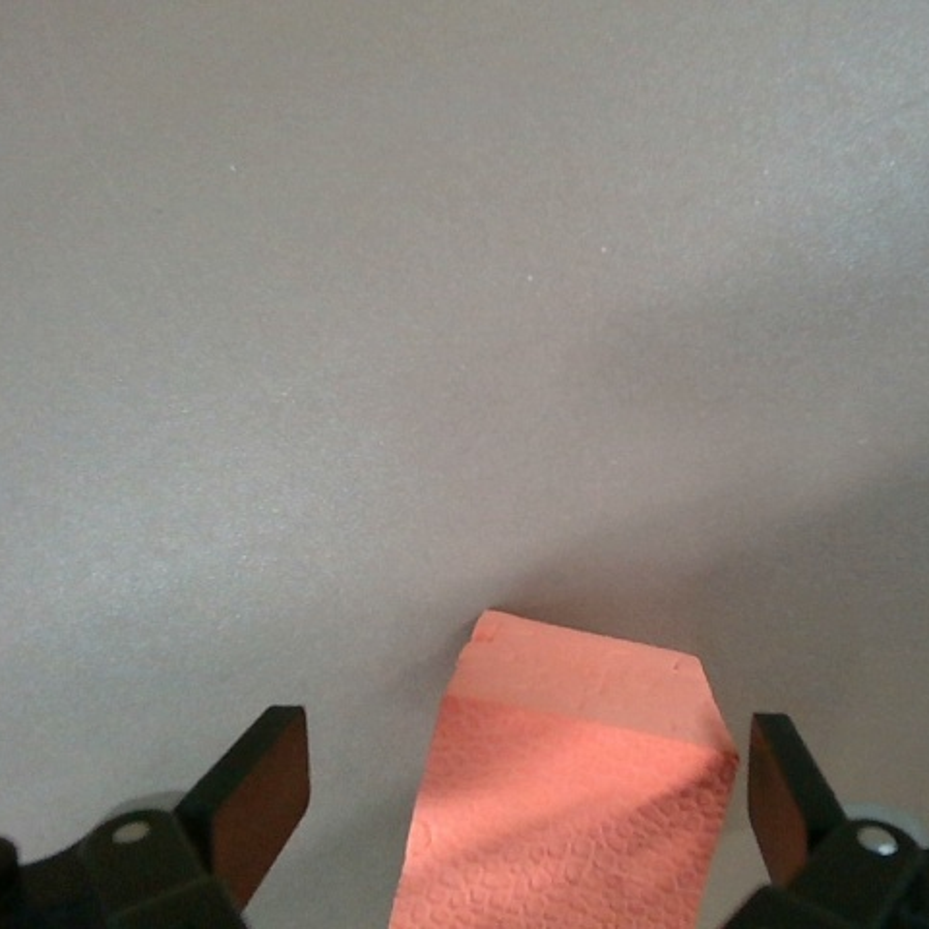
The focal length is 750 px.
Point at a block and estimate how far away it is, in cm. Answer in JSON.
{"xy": [581, 769], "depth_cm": 14.3}
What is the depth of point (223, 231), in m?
0.19
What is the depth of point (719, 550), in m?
0.20
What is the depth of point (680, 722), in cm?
15.1
